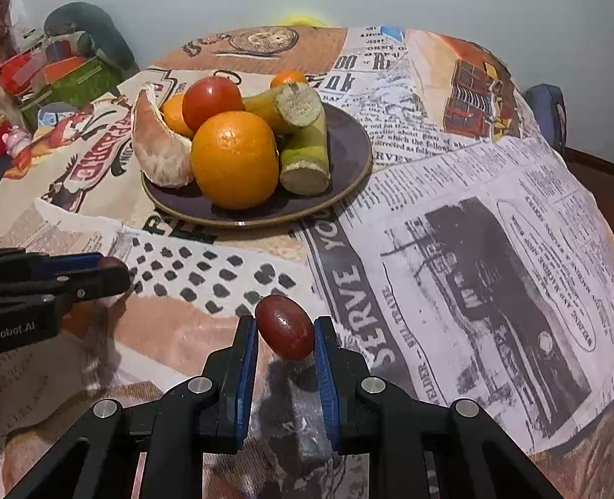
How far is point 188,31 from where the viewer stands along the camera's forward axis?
110.6 centimetres

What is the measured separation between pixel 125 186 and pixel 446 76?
399 mm

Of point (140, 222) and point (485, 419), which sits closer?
point (485, 419)

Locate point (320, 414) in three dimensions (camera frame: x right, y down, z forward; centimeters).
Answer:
(0.8, 8.2, 14.0)

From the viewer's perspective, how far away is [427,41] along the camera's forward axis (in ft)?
1.33

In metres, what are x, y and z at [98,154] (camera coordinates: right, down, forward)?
(-0.244, -0.114, 0.294)

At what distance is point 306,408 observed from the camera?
141 millimetres

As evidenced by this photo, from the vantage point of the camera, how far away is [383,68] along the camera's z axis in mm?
382

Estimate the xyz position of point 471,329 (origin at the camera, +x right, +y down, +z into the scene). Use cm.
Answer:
(9.5, 4.5, 15.7)

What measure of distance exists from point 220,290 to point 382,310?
0.10 meters

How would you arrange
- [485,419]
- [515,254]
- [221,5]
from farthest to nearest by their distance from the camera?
[221,5] > [515,254] > [485,419]

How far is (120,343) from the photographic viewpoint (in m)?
0.15

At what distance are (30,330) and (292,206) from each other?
172 mm

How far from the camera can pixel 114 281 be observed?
158mm

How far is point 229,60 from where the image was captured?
0.45 meters

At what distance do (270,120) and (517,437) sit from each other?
0.796 ft

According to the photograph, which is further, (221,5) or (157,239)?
(221,5)

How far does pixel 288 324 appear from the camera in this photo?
0.11 meters

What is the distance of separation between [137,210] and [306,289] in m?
0.16

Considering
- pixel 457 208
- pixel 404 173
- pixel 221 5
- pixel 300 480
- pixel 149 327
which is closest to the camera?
pixel 300 480

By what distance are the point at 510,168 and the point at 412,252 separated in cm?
14.6

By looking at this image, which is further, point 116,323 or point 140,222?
point 140,222

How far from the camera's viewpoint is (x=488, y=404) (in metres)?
0.13
